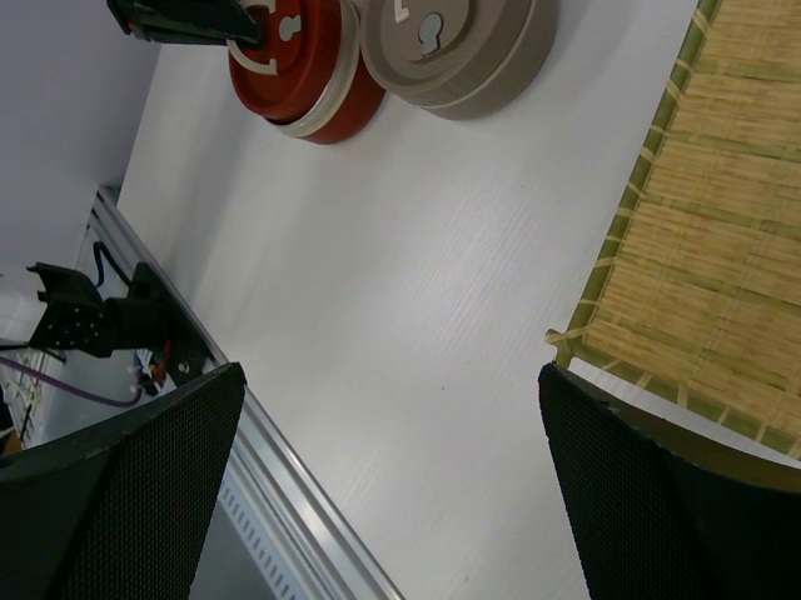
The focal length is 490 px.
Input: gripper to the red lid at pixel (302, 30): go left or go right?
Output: left
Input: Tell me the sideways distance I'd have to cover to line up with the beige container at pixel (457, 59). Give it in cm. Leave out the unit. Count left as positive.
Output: -3.7
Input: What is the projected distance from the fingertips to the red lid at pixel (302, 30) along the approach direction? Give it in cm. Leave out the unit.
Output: 28.9
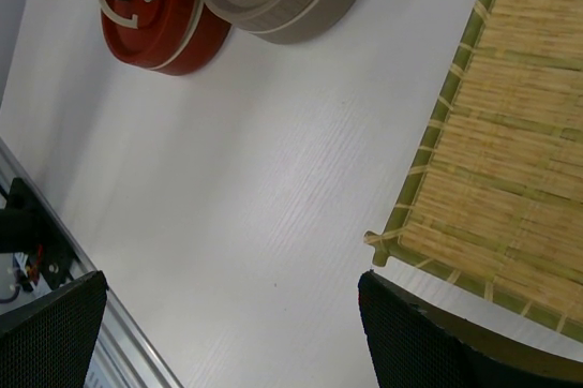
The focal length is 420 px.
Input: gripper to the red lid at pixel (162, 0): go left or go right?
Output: left
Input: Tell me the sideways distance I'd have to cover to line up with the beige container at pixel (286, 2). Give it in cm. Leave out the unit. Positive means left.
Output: -3.4
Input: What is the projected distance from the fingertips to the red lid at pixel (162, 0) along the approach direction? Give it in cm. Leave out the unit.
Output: 27.2
